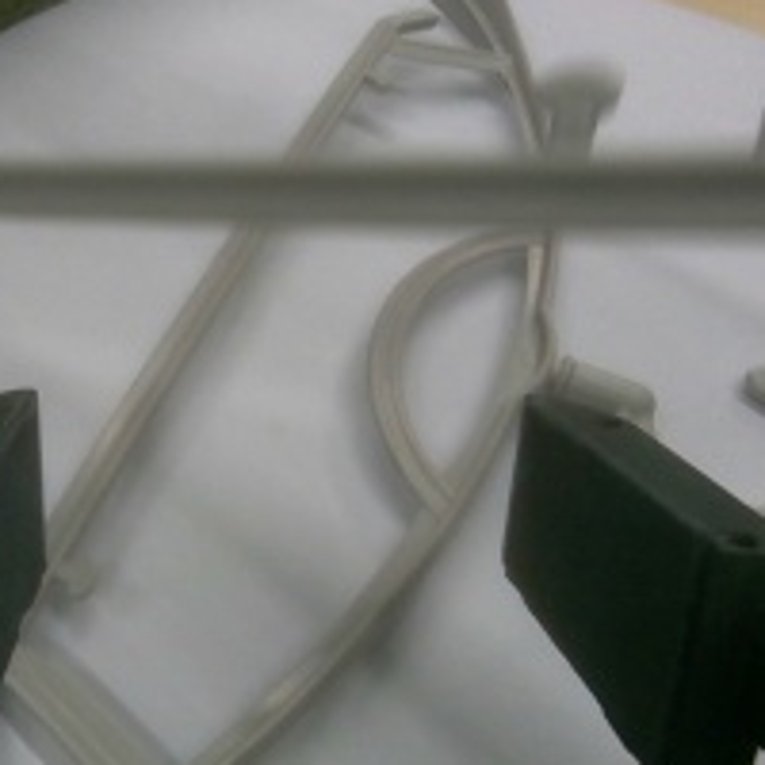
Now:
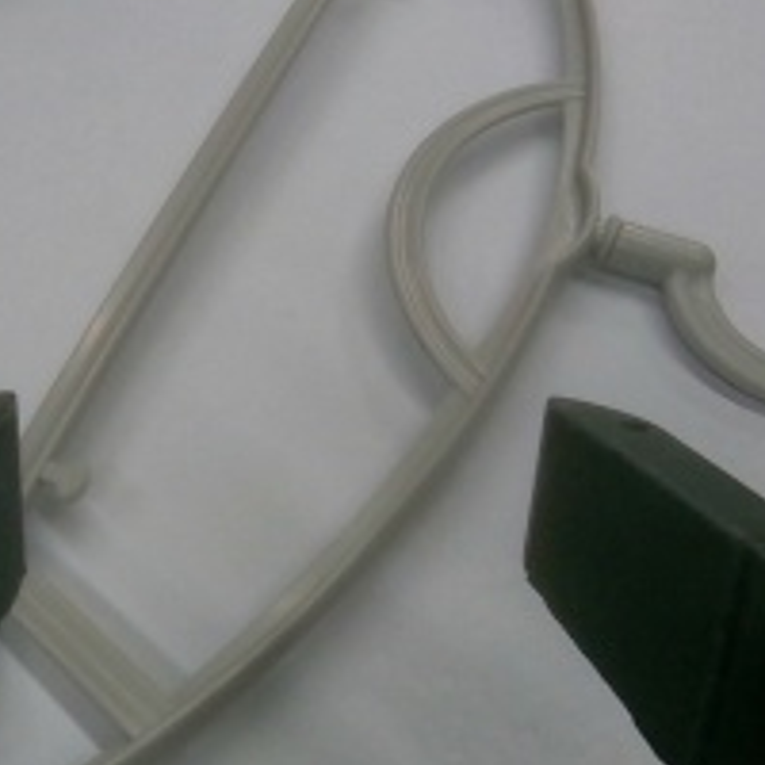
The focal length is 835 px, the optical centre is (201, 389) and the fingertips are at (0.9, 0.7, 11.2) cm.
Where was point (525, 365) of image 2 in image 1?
[488, 488]
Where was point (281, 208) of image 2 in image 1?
[274, 331]
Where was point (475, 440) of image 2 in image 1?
[443, 554]
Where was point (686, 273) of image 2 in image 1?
[629, 413]
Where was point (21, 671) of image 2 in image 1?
[29, 754]
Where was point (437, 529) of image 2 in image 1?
[407, 638]
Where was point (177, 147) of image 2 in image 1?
[184, 267]
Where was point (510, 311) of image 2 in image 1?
[476, 439]
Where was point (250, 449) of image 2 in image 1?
[243, 556]
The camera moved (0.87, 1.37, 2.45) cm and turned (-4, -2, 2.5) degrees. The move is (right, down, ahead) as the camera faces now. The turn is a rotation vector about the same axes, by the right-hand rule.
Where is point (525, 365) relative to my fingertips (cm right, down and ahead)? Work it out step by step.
Same point in image 1: (488, 488)
Lens distortion: small
Corrected for the turn = (488, 488) rotated by (4, 2, -2.5) degrees = (522, 417)
Parallax in y = 417 - 365 = 52 px
Pixels from centre = 417 - 389 = 28 px
Depth = (focal length · move down - pixels from centre · move ahead) / parallax = (835 · 1.37 - 28 · 2.45) / 52 = (1143.95 - 68.6) / 52 = 1075.35 / 52 = 20.7 cm
Right of the camera = (x - centre x) · depth / focal length = (525 - 201) · 20.7 / 835 = 8.0 cm
Down from the camera = (y - centre y) · depth / focal length = (365 - 389) · 20.7 / 835 = -0.6 cm
Offset = (right, down, depth) - fingertips = (8.0, -0.6, 20.7) - (0.9, 0.7, 11.2) = (7.1, -1.3, 9.5) cm
Is that point where the fingertips would close? no
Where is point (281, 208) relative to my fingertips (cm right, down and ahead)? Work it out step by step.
Same point in image 1: (274, 331)
Lens distortion: small
Corrected for the turn = (274, 331) rotated by (4, 2, -2.5) degrees = (300, 268)
Parallax in y = 268 - 208 = 60 px
Pixels from centre = 268 - 389 = -121 px
Depth = (focal length · move down - pixels from centre · move ahead) / parallax = (835 · 1.37 - (-121) · 2.45) / 60 = (1143.95 - (-296.45)) / 60 = 1440.4 / 60 = 24.0 cm
Right of the camera = (x - centre x) · depth / focal length = (281 - 201) · 24.0 / 835 = 2.3 cm
Down from the camera = (y - centre y) · depth / focal length = (208 - 389) · 24.0 / 835 = -5.2 cm
Offset = (right, down, depth) - fingertips = (2.3, -5.2, 24.0) - (0.9, 0.7, 11.2) = (1.4, -5.9, 12.8) cm
Is that point where the fingertips would close? no
